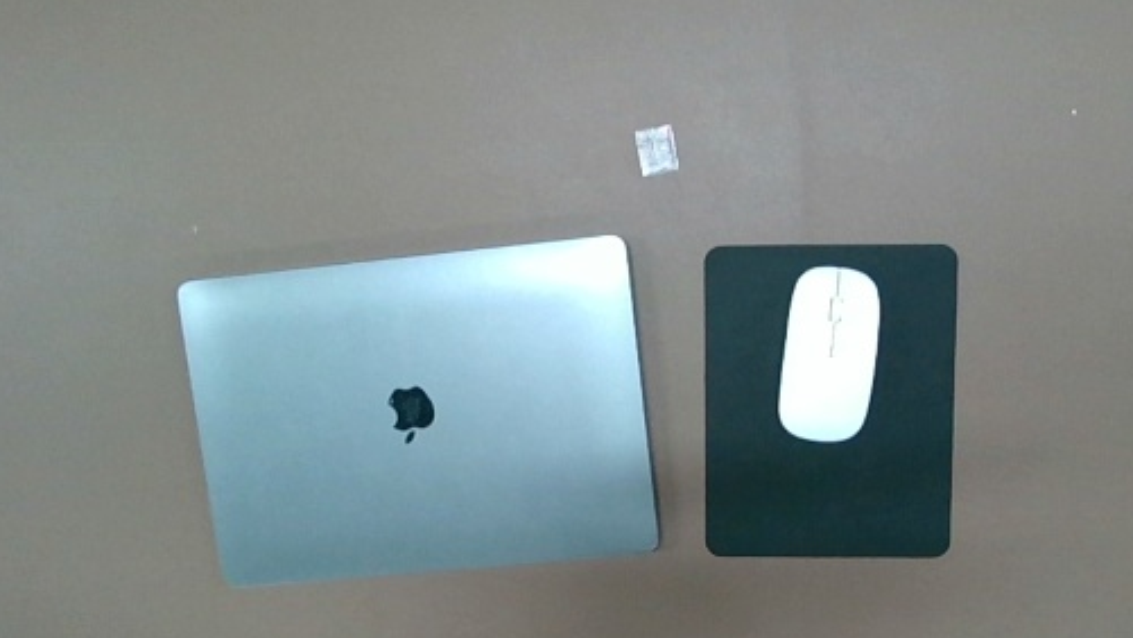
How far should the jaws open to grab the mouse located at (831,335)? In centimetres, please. Roughly 5.9 centimetres.
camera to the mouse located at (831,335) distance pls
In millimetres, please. I'd estimate 572 millimetres.
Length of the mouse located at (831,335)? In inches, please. 4.5 inches, roughly.
